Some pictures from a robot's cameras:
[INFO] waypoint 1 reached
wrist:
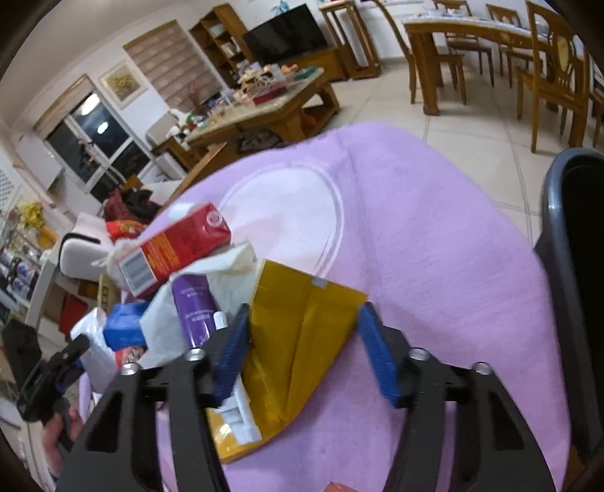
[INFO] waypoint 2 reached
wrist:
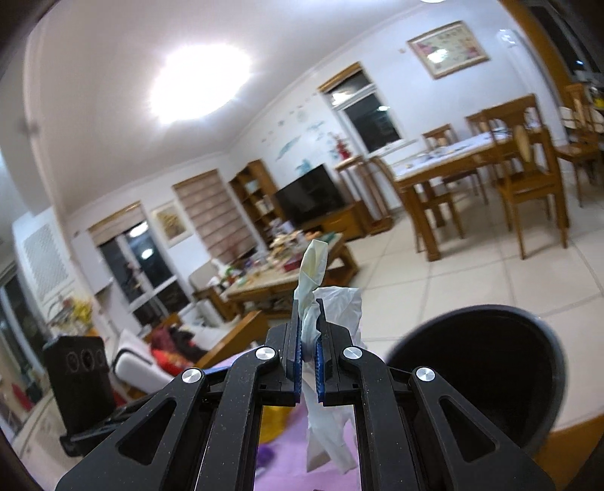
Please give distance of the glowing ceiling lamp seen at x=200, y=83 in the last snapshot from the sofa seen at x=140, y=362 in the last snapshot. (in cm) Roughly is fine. About 297 centimeters.
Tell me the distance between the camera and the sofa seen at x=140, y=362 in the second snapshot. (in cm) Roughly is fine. About 93 centimeters.
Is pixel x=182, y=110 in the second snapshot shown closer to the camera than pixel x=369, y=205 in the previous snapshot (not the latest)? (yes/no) No.
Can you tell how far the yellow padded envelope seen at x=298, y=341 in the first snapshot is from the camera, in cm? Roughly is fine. About 12 centimeters.
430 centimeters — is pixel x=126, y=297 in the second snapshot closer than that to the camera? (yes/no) Yes.
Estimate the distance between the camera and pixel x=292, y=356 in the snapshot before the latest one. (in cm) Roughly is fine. About 11 centimeters.
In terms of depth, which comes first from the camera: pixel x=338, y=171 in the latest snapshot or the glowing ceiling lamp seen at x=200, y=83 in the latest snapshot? The glowing ceiling lamp seen at x=200, y=83 in the latest snapshot.
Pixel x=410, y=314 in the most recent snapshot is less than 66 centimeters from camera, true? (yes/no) No.
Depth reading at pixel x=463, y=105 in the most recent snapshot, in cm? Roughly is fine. About 221 centimeters.
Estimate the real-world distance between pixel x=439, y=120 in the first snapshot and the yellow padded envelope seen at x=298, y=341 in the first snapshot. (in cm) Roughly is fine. About 199 centimeters.
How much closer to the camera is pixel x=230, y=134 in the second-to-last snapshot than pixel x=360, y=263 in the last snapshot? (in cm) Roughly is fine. 93 centimeters.
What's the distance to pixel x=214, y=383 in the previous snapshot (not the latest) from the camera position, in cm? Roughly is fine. About 6 centimeters.
